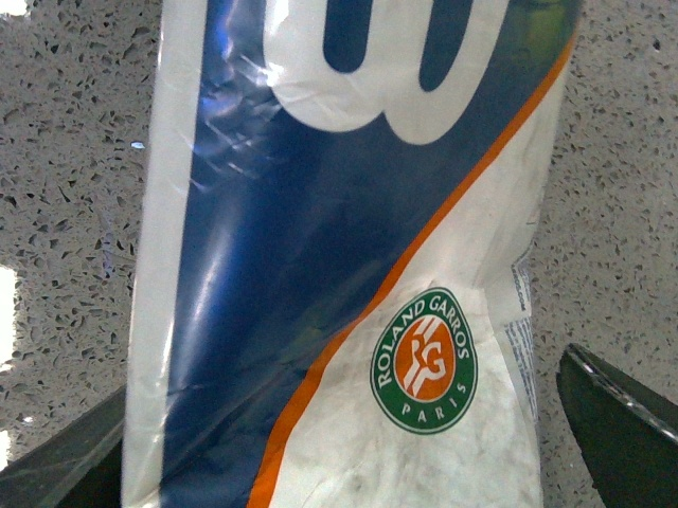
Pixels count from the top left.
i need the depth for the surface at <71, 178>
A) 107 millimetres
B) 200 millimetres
A) 107 millimetres
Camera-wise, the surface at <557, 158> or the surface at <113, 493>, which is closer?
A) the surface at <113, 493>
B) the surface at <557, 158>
A) the surface at <113, 493>
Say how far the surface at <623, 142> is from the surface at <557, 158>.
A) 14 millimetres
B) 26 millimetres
B) 26 millimetres
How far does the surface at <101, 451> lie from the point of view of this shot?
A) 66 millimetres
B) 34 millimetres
A) 66 millimetres
